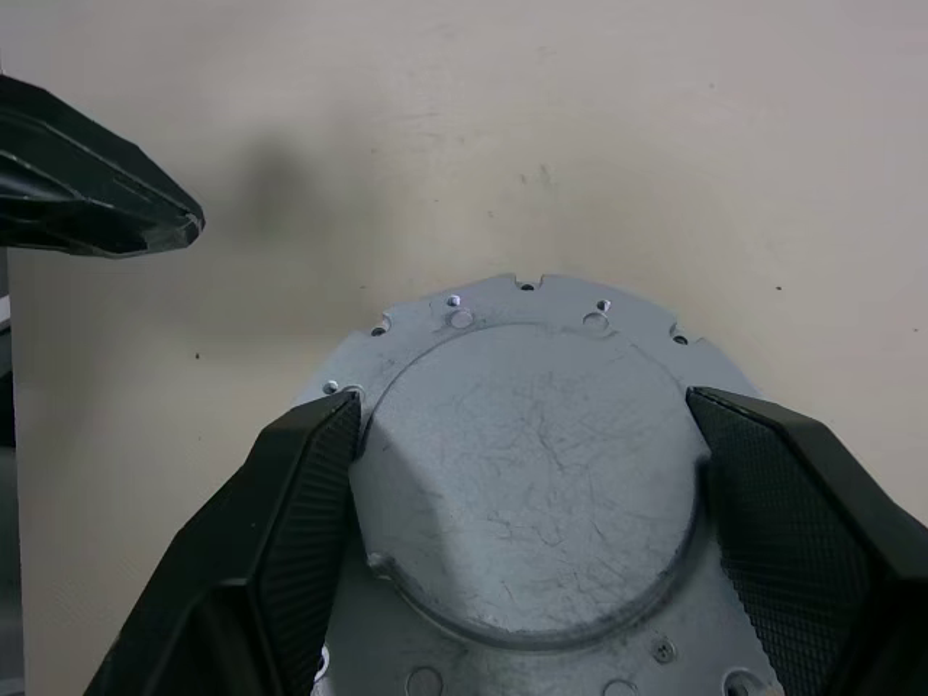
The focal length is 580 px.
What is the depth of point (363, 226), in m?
0.17
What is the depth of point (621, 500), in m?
0.09
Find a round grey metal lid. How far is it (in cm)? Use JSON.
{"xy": [524, 479], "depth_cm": 8.9}
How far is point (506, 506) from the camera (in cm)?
8.7
